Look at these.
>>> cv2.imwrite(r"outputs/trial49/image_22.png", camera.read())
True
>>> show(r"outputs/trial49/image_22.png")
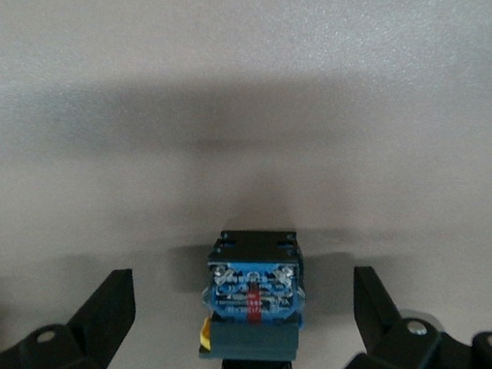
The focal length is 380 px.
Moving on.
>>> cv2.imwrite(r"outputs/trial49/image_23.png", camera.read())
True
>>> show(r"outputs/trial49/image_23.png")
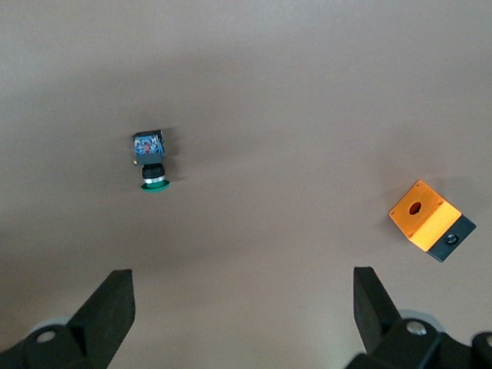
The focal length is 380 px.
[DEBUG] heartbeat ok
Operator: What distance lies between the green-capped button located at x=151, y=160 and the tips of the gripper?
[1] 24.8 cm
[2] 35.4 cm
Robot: 2
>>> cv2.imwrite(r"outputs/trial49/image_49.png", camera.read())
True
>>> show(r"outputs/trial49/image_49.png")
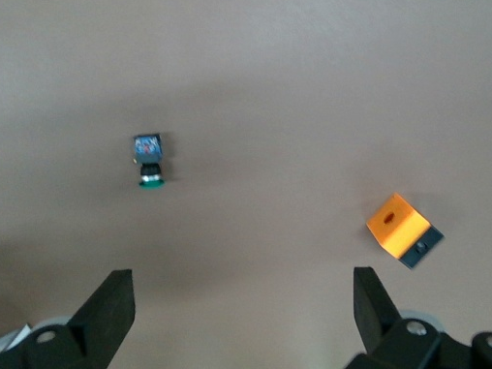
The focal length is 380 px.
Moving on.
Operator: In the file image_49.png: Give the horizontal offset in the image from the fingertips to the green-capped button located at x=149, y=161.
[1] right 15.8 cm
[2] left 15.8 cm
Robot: 2
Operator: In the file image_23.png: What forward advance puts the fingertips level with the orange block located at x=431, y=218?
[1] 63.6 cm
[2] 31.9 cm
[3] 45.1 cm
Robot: 2
